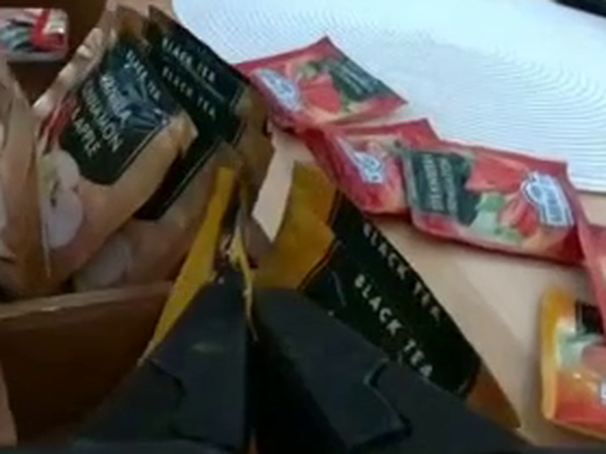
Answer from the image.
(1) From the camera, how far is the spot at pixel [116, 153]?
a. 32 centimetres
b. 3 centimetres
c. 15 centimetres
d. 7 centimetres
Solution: c.
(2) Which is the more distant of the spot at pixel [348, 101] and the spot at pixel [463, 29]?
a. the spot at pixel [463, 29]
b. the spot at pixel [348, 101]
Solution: a.
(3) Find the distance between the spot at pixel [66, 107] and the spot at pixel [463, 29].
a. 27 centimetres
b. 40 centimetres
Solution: b.
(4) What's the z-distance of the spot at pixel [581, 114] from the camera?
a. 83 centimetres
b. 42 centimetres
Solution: b.
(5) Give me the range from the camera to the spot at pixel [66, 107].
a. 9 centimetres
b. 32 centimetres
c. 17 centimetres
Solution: c.
